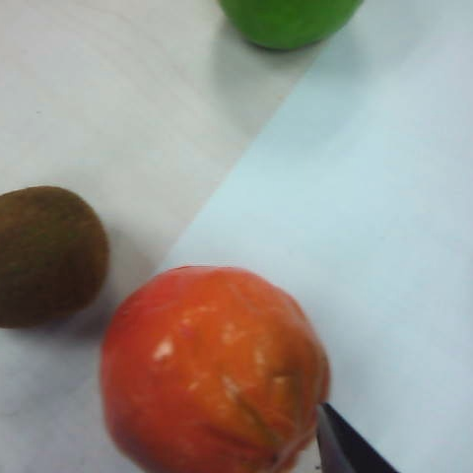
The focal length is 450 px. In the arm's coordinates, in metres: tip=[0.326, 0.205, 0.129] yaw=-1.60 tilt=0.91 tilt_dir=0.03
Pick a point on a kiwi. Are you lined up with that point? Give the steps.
Kiwi: at (19, 260)
Spot straight below the gripper: (160, 408)
Error right in the picture ≈ -0.057 m
Error up in the picture ≈ 0.049 m
Picture right, in the arm's axes = (cos(yaw), sin(yaw)) = (cos(-1.60), sin(-1.60)) = (-0.029, -1.000)
Picture up, in the arm's axes = (-sin(yaw), cos(yaw)) = (1.000, -0.029)
Move = error right · picture right + error up · picture up = -0.057 · (-0.029, -1.000) + 0.049 · (1.000, -0.029) = (0.051, 0.056) m
Target = tip + move = (0.326, 0.205) + (0.051, 0.056) = (0.377, 0.261) m
Distance to move = √(0.051² + 0.056²) = 0.076 m
Lined up (within 0.02 m)? 0.076 ≥ 0.02, so no
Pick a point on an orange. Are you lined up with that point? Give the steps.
Orange: at (214, 373)
Spot straight below the gripper: (160, 408)
Error right in the picture ≈ 0.015 m
Error up in the picture ≈ 0.008 m
Picture right, in the arm's axes = (cos(yaw), sin(yaw)) = (cos(-1.60), sin(-1.60)) = (-0.029, -1.000)
Picture up, in the arm's axes = (-sin(yaw), cos(yaw)) = (1.000, -0.029)
Move = error right · picture right + error up · picture up = 0.015 · (-0.029, -1.000) + 0.008 · (1.000, -0.029) = (0.008, -0.015) m
Target = tip + move = (0.326, 0.205) + (0.008, -0.015) = (0.334, 0.190) m
Distance to move = √(0.008² + (-0.015)²) = 0.017 m
Lined up (within 0.02 m)? 0.017 < 0.02, so yes
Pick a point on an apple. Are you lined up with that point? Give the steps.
Apple: at (271, 24)
Spot straight below the gripper: (160, 408)
Error right in the picture ≈ 0.040 m
Error up in the picture ≈ 0.166 m
Picture right, in the arm's axes = (cos(yaw), sin(yaw)) = (cos(-1.60), sin(-1.60)) = (-0.029, -1.000)
Picture up, in the arm's axes = (-sin(yaw), cos(yaw)) = (1.000, -0.029)
Move = error right · picture right + error up · picture up = 0.040 · (-0.029, -1.000) + 0.166 · (1.000, -0.029) = (0.165, -0.045) m
Target = tip + move = (0.326, 0.205) + (0.165, -0.045) = (0.491, 0.160) m
Distance to move = √(0.165² + (-0.045)²) = 0.171 m
Lined up (within 0.02 m)? 0.171 ≥ 0.02, so no
